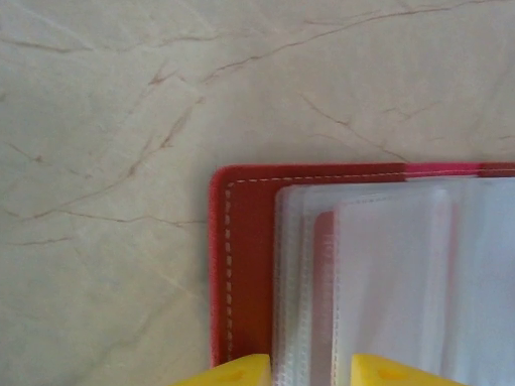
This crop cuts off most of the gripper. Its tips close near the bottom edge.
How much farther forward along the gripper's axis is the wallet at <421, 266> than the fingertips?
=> about 3.9 cm
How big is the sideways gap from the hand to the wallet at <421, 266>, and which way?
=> 3.6 cm right
